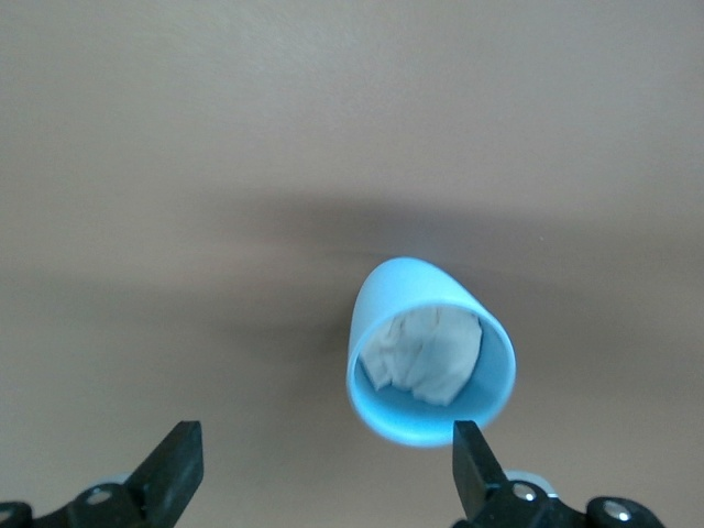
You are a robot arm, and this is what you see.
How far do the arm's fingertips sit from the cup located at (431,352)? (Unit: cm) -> 10.1 centimetres
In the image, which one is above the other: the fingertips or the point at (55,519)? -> the fingertips
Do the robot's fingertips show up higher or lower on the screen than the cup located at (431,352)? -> lower
